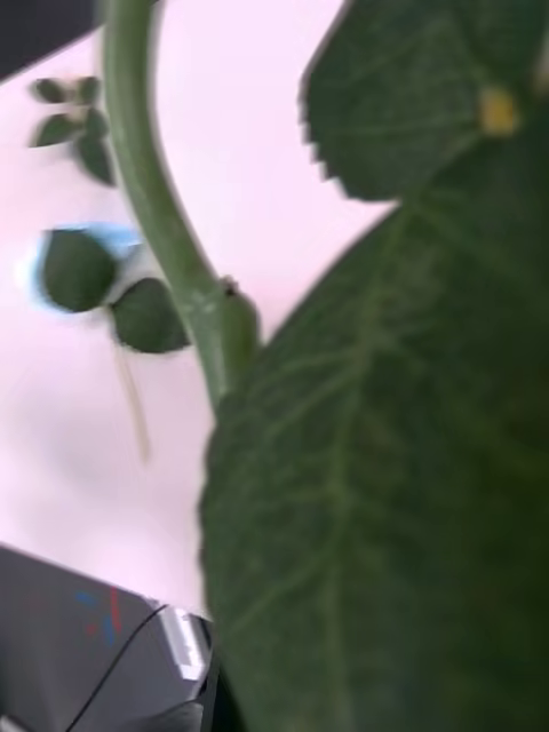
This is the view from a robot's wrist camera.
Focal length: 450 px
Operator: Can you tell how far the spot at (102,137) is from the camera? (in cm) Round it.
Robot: 52
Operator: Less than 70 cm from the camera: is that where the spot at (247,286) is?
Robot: yes
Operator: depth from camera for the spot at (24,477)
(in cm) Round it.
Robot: 74
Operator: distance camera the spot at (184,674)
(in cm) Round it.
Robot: 168
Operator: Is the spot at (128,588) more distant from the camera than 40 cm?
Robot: yes
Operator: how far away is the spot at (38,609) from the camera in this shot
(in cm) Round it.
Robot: 218
